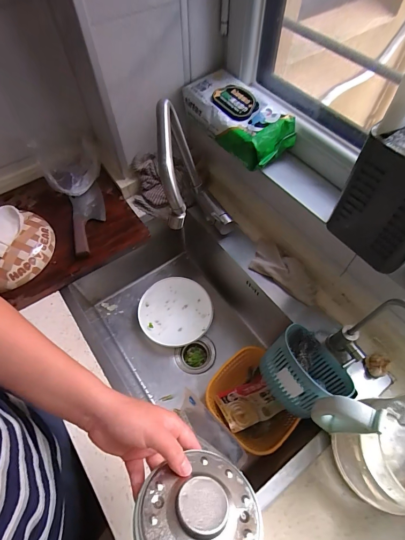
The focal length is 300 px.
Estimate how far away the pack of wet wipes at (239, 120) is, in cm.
69.1
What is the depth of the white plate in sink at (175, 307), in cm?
87.0
